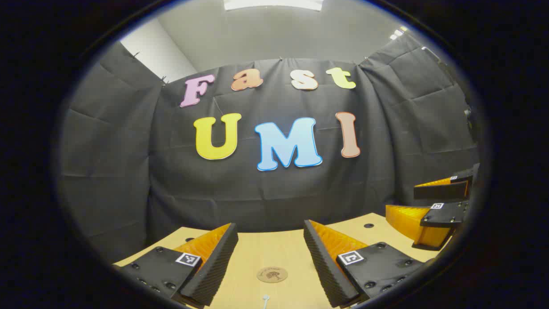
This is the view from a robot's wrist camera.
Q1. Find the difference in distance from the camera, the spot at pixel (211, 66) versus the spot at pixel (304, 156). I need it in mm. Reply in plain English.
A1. The spot at pixel (211, 66) is 1192mm farther back.

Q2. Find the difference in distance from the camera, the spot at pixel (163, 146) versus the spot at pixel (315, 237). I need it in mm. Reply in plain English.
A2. The spot at pixel (163, 146) is 807mm farther back.

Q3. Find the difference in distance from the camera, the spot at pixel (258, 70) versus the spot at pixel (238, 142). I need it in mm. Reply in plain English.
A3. The spot at pixel (258, 70) is 139mm farther back.

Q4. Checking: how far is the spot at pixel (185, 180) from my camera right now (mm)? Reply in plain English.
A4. It's roughly 858mm from the lens.

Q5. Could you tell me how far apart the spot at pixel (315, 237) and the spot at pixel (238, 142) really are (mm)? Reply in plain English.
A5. Close to 871mm.

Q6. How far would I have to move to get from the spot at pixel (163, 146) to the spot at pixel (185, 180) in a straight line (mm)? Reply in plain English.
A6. My estimate is 402mm.

